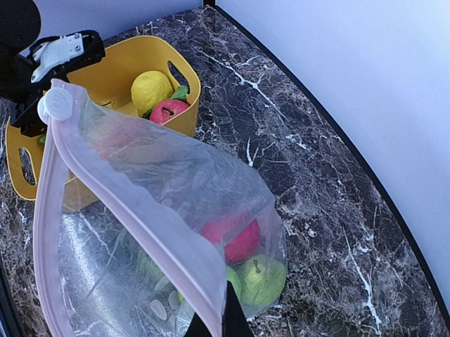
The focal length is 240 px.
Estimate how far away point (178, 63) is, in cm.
35.7
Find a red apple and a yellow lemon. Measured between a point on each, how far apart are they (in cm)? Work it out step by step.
Red apple: at (167, 109), depth ≈ 35.9 cm
Yellow lemon: at (150, 88), depth ≈ 37.5 cm
Gap across the image ≈ 5.4 cm
Depth gap = 37.5 − 35.9 = 1.6 cm
Straight-line distance = √(gap across the image² + depth gap²) = √(5.4² + 1.6²) = 5.6 cm
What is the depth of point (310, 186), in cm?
39.0
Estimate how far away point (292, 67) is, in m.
0.50
